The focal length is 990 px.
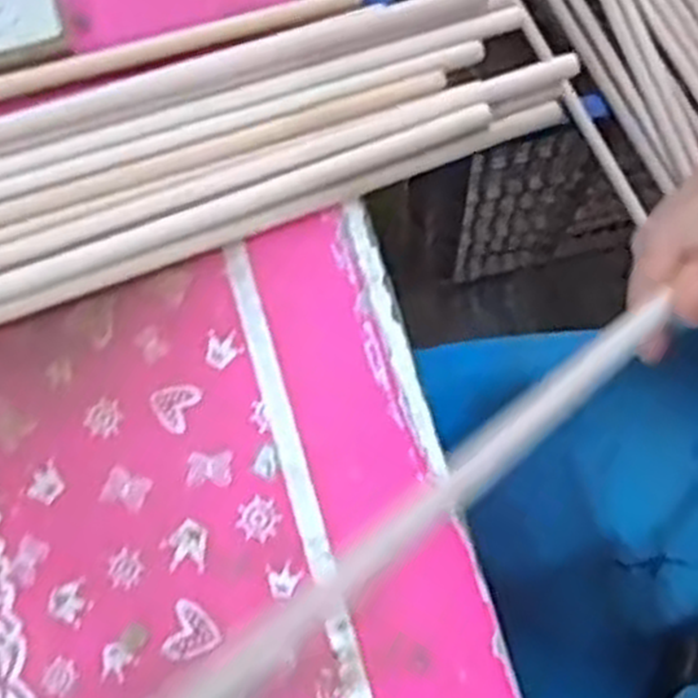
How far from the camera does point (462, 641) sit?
0.394 metres

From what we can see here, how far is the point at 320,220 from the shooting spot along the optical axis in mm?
427

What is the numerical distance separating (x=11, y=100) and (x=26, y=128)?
0.051 feet

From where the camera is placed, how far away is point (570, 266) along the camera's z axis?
1.059 m

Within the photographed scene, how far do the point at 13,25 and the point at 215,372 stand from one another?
0.602 feet

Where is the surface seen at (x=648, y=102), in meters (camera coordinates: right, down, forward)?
(0.211, -0.174, 0.678)

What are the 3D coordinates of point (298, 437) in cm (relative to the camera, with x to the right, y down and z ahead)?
(-2.0, 3.4, 41.0)

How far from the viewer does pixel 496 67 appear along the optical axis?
43.2 cm

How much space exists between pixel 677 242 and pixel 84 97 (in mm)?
263

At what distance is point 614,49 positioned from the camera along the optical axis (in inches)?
27.09

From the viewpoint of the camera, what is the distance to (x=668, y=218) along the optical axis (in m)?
0.372

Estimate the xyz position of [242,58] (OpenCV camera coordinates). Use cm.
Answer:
(-4.7, -13.0, 43.4)

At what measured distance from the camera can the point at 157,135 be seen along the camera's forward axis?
0.434m

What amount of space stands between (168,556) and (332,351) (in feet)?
0.341

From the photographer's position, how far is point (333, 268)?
1.390ft

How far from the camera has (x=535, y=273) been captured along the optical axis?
1065 mm
